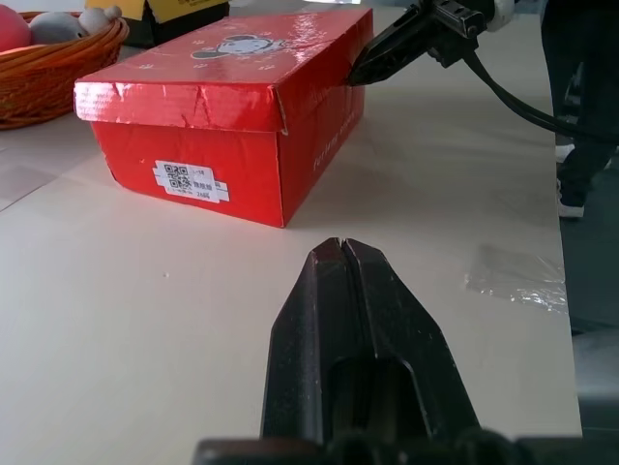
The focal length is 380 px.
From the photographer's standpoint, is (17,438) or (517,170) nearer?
(17,438)

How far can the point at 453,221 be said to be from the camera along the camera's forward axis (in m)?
0.252

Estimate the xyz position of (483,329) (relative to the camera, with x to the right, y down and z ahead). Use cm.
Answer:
(8.6, 4.7, 18.8)

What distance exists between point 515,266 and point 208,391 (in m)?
0.181

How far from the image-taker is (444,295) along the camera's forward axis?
0.669ft

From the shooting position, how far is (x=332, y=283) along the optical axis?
0.071 meters

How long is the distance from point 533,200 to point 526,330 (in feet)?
0.405

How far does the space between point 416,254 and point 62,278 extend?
20.7cm

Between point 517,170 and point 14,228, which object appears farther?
point 517,170

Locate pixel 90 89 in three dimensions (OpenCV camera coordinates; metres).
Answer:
(-0.133, -0.089, 0.224)

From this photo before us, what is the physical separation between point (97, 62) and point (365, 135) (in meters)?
0.269

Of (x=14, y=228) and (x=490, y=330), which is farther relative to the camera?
(x=14, y=228)

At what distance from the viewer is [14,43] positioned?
343mm

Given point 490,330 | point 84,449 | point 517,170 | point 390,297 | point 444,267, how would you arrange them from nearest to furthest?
point 390,297
point 84,449
point 490,330
point 444,267
point 517,170

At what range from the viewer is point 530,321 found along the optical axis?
0.191m

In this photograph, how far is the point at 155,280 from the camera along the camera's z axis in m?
0.213

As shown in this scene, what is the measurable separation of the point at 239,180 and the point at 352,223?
0.078 m

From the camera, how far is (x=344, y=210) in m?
0.261

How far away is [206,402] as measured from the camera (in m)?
0.161

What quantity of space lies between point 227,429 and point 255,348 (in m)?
0.039

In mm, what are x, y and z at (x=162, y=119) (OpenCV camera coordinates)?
(-85, -67, 215)

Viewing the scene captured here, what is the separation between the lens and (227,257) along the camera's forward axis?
0.746 ft

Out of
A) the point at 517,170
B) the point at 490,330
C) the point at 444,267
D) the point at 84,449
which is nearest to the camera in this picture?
the point at 84,449
